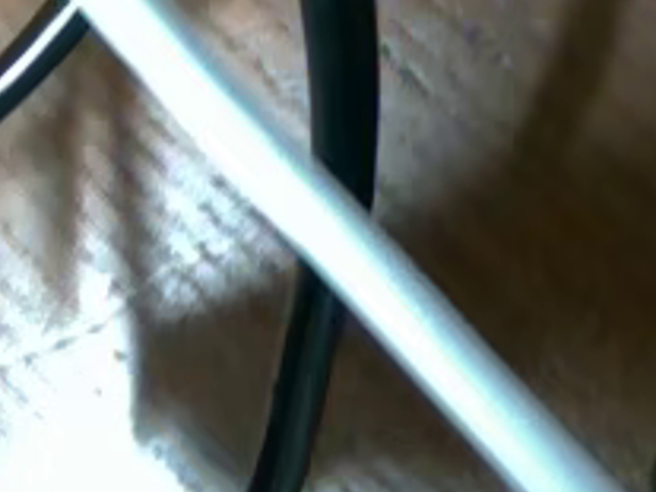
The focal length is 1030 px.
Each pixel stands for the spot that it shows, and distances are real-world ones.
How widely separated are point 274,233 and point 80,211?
0.02 metres

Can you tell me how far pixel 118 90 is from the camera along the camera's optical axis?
0.342 ft

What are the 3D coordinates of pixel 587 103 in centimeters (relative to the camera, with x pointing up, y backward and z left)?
(1.3, -9.2, -2.3)

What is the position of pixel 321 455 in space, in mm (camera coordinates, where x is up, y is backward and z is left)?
(-21, -106, 1)

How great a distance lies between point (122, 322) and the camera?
10.9 centimetres

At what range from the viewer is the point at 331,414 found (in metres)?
0.10

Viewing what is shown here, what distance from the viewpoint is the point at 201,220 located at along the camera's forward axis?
0.10 metres

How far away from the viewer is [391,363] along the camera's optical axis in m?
0.10

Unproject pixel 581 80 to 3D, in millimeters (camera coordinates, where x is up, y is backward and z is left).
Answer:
(15, -92, -23)

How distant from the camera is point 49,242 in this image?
0.360ft

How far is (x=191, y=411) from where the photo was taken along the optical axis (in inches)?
4.28

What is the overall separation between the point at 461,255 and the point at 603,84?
20 millimetres

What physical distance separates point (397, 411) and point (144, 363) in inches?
1.08

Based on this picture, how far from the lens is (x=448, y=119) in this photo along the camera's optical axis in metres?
0.10

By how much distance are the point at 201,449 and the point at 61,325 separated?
2.0 centimetres

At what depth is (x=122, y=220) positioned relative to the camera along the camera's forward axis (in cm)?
10.7
